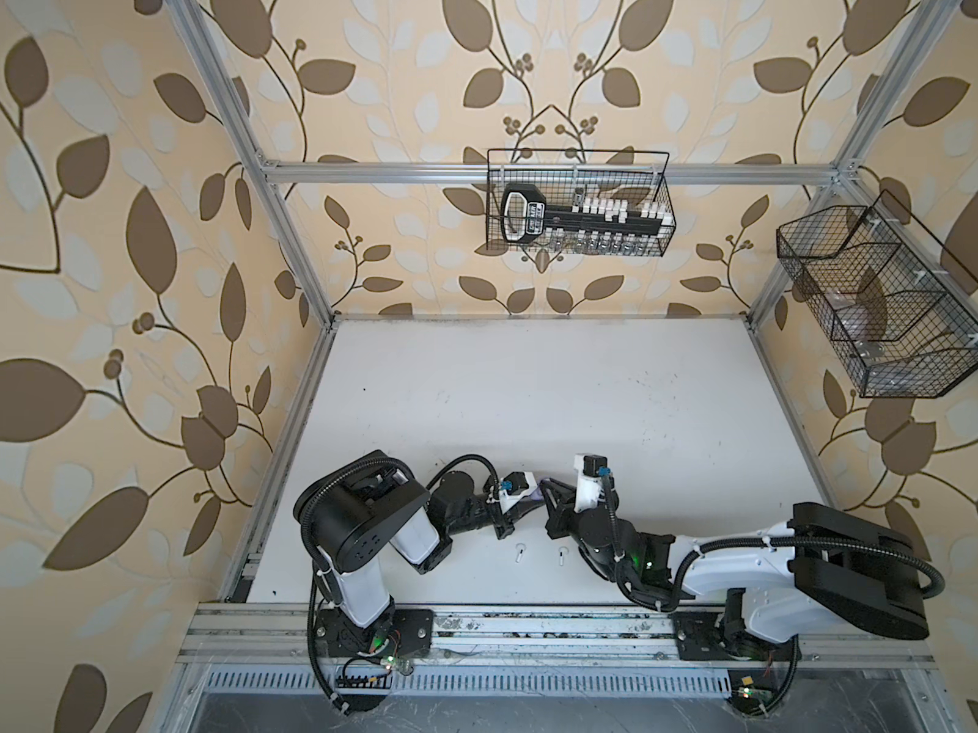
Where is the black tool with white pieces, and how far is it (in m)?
(527, 214), 0.847 m
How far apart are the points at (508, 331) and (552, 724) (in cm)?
83.8
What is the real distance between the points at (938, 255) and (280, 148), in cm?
121.1
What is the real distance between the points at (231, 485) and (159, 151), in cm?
59.2
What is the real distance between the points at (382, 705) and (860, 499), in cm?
94.5
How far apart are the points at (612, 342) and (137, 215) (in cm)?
98.5
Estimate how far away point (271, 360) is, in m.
1.006
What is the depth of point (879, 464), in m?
0.848
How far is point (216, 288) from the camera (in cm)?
83.3
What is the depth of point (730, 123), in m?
0.870
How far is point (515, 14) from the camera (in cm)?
74.3
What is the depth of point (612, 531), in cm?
60.7
